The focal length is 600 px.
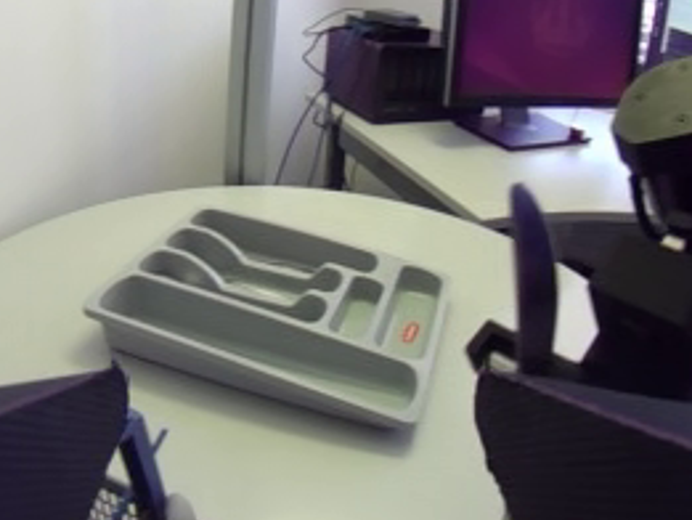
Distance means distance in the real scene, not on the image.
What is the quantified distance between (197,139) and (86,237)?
0.533 meters

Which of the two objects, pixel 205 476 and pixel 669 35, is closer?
pixel 205 476

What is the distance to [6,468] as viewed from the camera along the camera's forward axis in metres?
0.064

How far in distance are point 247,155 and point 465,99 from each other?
518mm

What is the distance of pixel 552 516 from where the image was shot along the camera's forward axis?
79 mm

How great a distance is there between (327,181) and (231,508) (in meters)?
1.282

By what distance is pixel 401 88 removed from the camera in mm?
1400

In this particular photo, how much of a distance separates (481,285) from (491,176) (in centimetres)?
45.3

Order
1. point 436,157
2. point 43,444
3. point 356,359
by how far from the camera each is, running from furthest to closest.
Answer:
point 436,157, point 356,359, point 43,444

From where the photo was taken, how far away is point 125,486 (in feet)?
1.087

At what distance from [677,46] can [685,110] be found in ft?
5.251

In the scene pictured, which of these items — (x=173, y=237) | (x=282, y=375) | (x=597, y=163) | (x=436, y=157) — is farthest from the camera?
(x=597, y=163)

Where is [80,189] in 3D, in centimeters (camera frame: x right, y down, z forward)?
(-45.7, -11.9, 96.4)

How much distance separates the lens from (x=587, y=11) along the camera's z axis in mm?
1337

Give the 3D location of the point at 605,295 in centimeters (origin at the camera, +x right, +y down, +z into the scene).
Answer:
(9.0, 1.3, 19.4)

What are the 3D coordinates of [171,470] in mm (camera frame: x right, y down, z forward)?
(-151, 188, 493)

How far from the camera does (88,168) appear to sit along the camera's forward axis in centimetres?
97.2

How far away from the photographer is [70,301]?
68.6cm

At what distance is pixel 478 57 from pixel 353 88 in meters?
0.331

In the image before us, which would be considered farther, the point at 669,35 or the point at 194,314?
the point at 669,35

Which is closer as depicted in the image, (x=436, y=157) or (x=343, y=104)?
(x=436, y=157)

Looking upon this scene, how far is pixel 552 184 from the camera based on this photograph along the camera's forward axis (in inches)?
47.93

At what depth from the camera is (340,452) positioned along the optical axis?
54.0 centimetres
